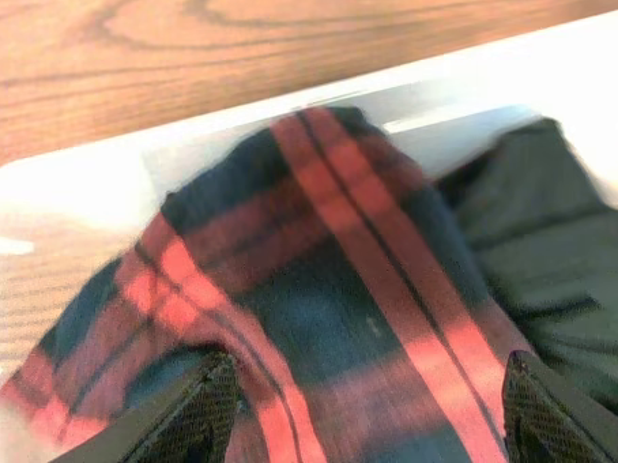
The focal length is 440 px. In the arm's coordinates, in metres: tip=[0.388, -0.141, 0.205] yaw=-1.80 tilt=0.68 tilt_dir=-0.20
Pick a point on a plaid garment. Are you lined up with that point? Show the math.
Plaid garment: pixel (357, 286)
Spot straight below the gripper: (360, 350)
Offset right in the picture ≈ -0.002 m
Offset up in the picture ≈ 0.024 m
Picture right, in the arm's axes = (cos(yaw), sin(yaw)) = (cos(-1.80), sin(-1.80)) = (-0.227, -0.974)
Picture up, in the arm's axes = (-sin(yaw), cos(yaw)) = (0.974, -0.227)
Move = offset right * picture right + offset up * picture up = -0.002 * (-0.227, -0.974) + 0.024 * (0.974, -0.227) = (0.024, -0.004) m
Goal = tip + move = (0.388, -0.141) + (0.024, -0.004) = (0.412, -0.145) m
Length of the move = sqrt(0.024^2 + (-0.004)^2) = 0.024 m
Lined up (within 0.02 m)? 0.024 >= 0.02, so no
